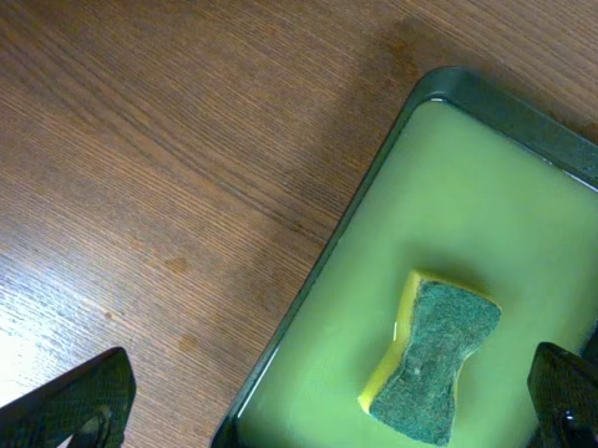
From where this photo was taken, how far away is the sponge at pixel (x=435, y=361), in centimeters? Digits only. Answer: 23.1
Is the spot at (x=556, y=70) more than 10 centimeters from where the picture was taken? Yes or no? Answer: Yes.
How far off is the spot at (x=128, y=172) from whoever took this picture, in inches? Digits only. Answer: 10.6
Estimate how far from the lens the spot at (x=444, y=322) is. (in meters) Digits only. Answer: 0.232
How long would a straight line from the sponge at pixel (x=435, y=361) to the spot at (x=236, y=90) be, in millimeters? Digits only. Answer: 210
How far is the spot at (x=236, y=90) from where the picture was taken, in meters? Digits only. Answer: 0.267
